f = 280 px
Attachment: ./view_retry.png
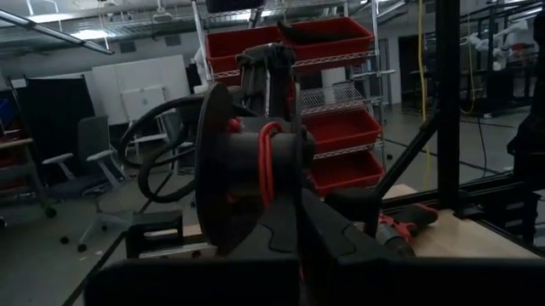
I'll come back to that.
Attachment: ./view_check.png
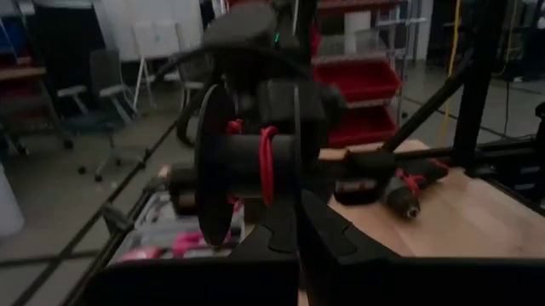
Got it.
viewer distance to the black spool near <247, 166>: 4.5 inches
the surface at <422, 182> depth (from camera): 21.2 inches
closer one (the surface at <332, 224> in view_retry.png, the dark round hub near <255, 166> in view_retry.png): the surface at <332, 224> in view_retry.png
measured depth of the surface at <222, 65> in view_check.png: 9.0 inches
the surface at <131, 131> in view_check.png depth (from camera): 153.4 inches
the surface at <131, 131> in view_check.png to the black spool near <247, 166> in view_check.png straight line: 169.3 inches
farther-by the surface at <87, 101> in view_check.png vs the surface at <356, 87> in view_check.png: 33.4 inches
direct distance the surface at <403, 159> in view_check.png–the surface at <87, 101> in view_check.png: 125.9 inches
